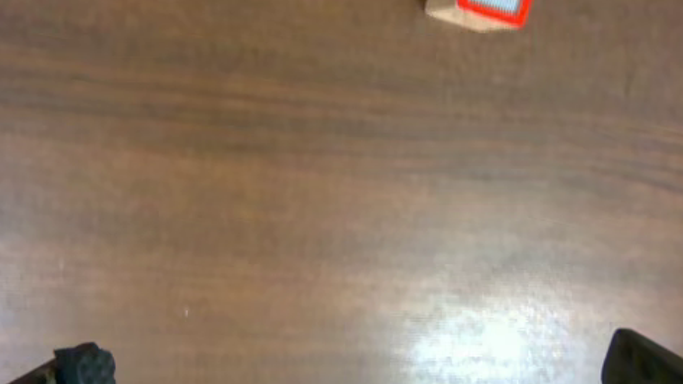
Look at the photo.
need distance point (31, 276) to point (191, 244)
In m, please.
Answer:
I'd say 0.069m.
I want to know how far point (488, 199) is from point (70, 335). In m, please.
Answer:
Looks like 0.209m.
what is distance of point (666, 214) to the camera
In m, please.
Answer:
It's roughly 0.260m from the lens.
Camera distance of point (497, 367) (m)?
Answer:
About 0.268m from the camera.
